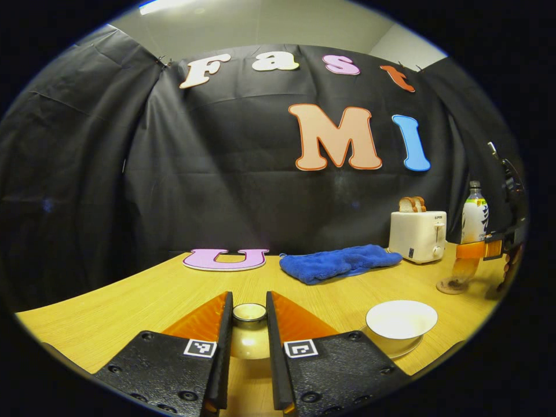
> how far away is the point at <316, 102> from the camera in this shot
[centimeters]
Approximately 65 cm.
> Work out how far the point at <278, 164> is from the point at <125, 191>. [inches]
About 24 in apart.
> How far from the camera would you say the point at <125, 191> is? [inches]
The point at <125, 191> sits about 21 in away.
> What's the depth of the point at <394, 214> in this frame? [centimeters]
It's 55 cm away.
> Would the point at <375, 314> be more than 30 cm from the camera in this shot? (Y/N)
N.
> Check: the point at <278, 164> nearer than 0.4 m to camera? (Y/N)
N.
